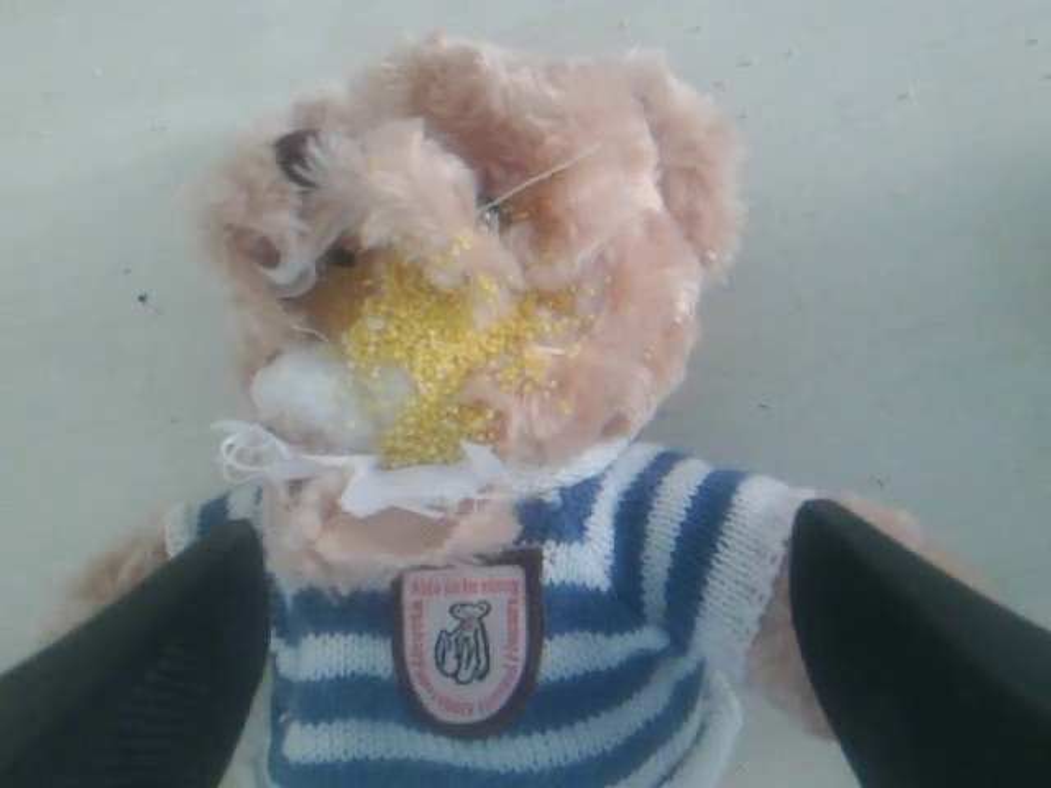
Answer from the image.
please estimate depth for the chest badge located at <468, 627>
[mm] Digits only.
165
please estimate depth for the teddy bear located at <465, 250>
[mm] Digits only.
153
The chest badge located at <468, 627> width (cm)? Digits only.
3
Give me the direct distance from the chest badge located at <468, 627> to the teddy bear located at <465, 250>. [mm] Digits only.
76
